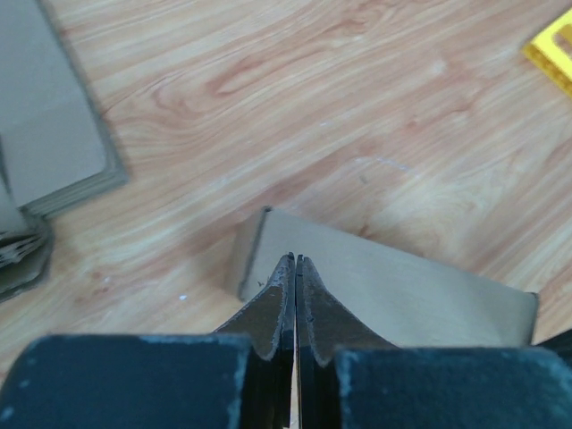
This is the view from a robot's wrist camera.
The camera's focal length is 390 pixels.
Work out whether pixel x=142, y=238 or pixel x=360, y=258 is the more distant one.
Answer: Pixel x=142, y=238
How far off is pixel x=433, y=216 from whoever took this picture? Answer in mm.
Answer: 327 mm
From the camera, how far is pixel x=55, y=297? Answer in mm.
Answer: 253 mm
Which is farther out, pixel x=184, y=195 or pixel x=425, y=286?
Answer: Pixel x=184, y=195
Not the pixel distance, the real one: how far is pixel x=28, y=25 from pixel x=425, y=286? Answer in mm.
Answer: 285 mm
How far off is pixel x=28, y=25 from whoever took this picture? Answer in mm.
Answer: 243 mm
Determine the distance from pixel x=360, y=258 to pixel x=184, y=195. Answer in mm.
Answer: 142 mm
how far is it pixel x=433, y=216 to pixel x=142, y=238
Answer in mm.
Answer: 233 mm
